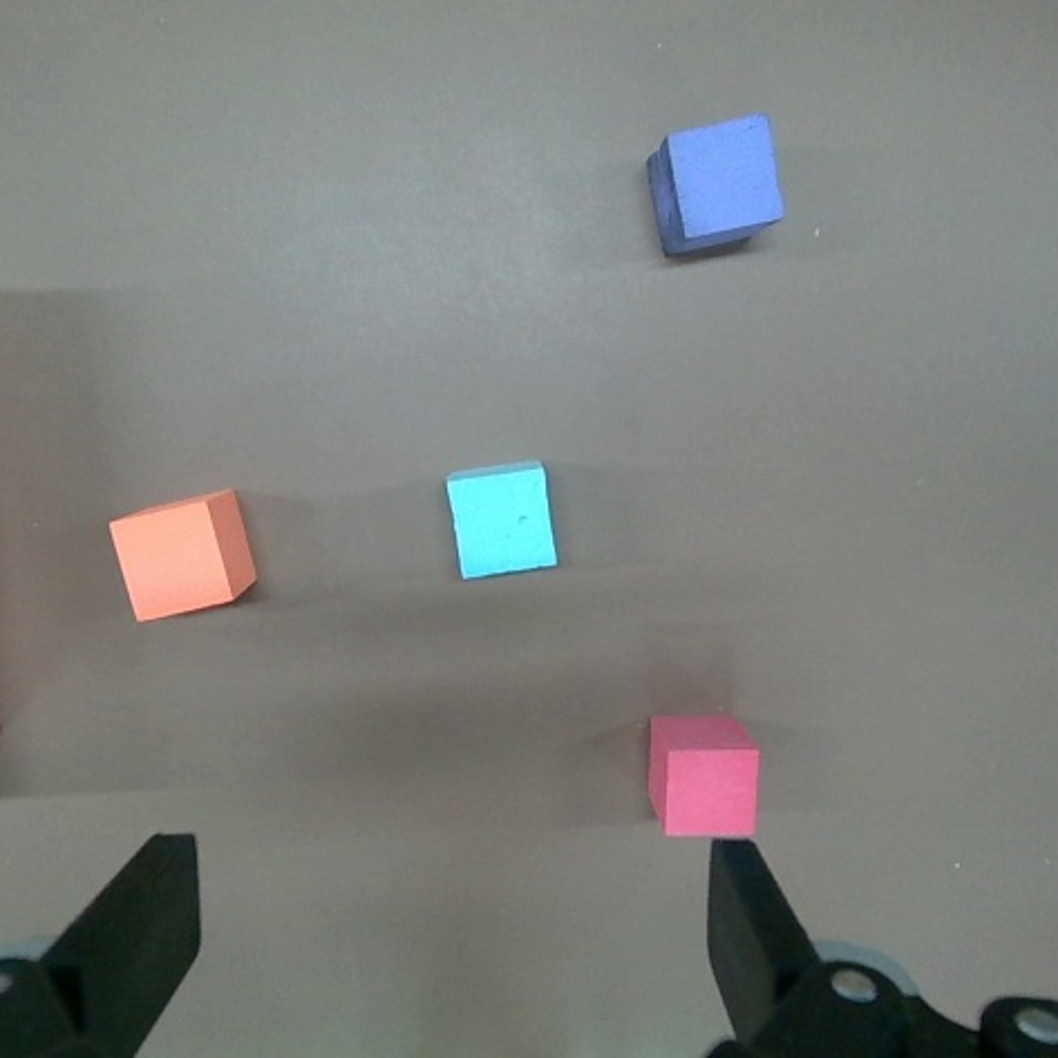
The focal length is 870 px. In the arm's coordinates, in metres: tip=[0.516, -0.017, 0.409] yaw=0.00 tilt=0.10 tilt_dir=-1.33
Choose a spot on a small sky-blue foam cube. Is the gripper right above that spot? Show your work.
Small sky-blue foam cube: pixel (502, 499)
Where the gripper would land: (480, 525)
Gap right in the picture ≈ 0.013 m
Gap up in the picture ≈ 0.014 m
Picture right, in the arm's axes = (cos(yaw), sin(yaw)) = (cos(0.00), sin(0.00)) = (1.000, 0.000)
Picture up, in the arm's axes = (-sin(yaw), cos(yaw)) = (0.000, 1.000)
Move = gap right × picture right + gap up × picture up = 0.013 × (1.000, 0.000) + 0.014 × (0.000, 1.000) = (0.013, 0.014) m
Target = tip + move = (0.516, -0.017) + (0.013, 0.014) = (0.529, -0.003) m
Length of the move = √(0.013² + 0.014²) = 0.019 m
Lined up (within 0.02 m)? 0.019 < 0.02, so yes
